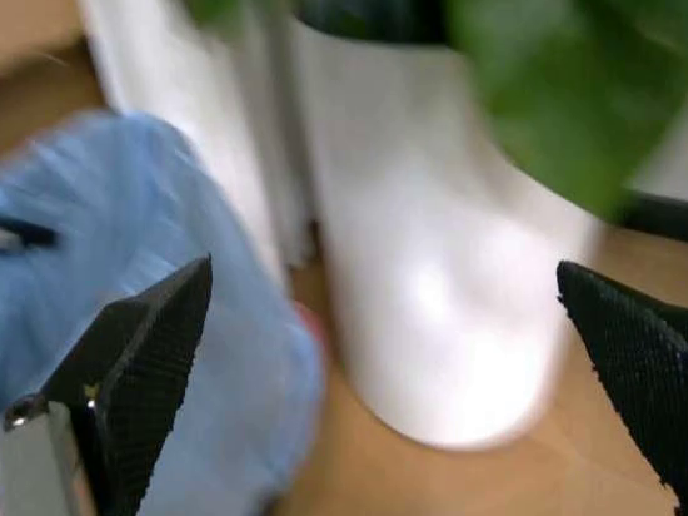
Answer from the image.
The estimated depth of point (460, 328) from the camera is 0.435 metres.
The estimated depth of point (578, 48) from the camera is 0.215 metres.
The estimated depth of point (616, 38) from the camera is 0.208 metres.
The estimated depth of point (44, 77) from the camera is 0.543 metres.
